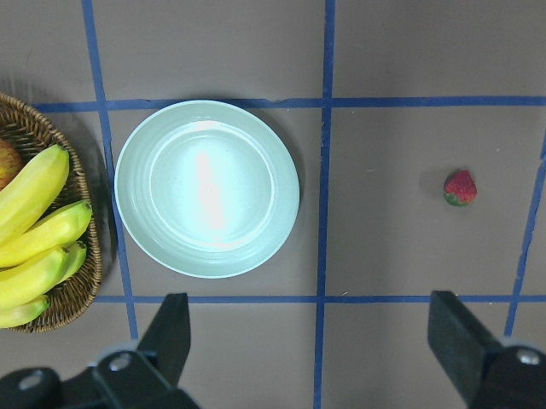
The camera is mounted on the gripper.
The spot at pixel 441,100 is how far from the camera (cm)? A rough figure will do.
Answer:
42 centimetres.
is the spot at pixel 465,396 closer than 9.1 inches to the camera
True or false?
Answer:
True.
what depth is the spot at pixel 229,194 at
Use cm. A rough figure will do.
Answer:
44 centimetres.
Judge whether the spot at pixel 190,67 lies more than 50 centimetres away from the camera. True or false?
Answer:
False.
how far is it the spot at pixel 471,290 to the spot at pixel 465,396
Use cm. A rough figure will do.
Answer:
41 centimetres.
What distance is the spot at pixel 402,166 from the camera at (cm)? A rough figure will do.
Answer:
44 centimetres.
